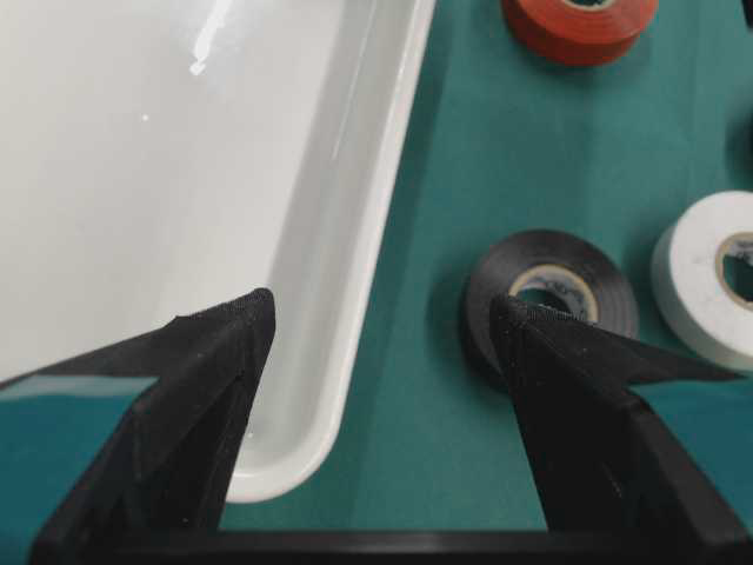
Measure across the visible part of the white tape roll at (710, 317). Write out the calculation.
Actual size ~ 6.5 cm
Edge pixels: (702, 200), (702, 354)
Apparent size = 354 - 200 = 154 px
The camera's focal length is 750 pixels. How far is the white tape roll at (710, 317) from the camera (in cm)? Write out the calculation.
Distance from the camera = focal length * actual size / apparent size = 750 * 6.5 / 154 = 31.7 cm
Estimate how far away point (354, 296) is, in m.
0.26
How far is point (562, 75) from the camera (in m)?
0.35
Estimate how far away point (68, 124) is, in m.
0.32
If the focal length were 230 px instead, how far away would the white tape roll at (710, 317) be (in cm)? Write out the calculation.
Distance from the camera = focal length * actual size / apparent size = 230 * 6.5 / 154 = 9.7 cm
